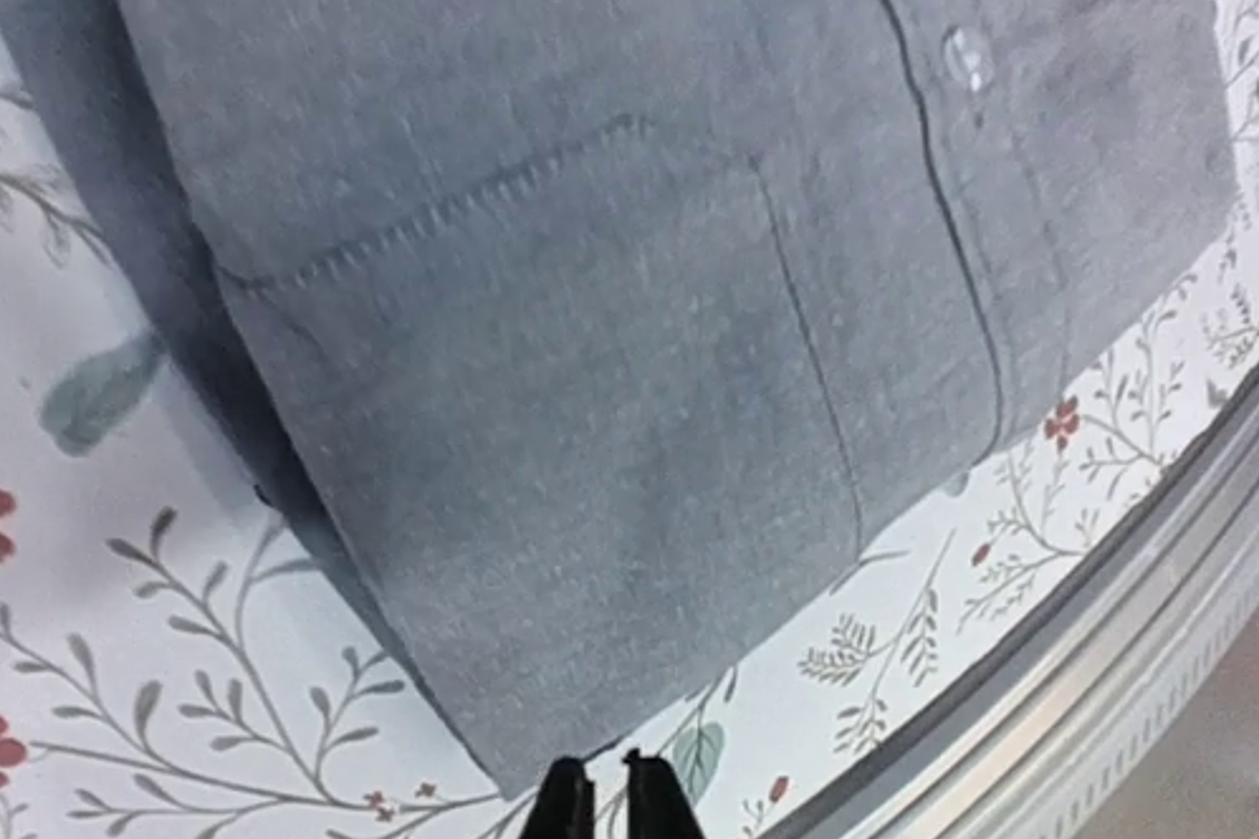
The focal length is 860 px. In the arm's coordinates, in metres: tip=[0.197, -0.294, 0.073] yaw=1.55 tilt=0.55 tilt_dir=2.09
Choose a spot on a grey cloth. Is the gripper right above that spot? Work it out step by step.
Grey cloth: at (681, 147)
Where the gripper would land: (478, 626)
Gap right in the image ≈ 0.032 m
Gap up in the image ≈ 0.076 m
Image right, in the arm's axes = (cos(yaw), sin(yaw)) = (cos(1.55), sin(1.55)) = (0.021, 1.000)
Image up, in the arm's axes = (-sin(yaw), cos(yaw)) = (-1.000, 0.021)
Move = gap right * image right + gap up * image up = 0.032 * (0.021, 1.000) + 0.076 * (-1.000, 0.021) = (-0.075, 0.034) m
Goal = tip + move = (0.197, -0.294) + (-0.075, 0.034) = (0.122, -0.260) m
Distance to move = sqrt((-0.075)^2 + 0.034^2) = 0.082 m
Lined up (within 0.02 m)? 0.082 >= 0.02, so no
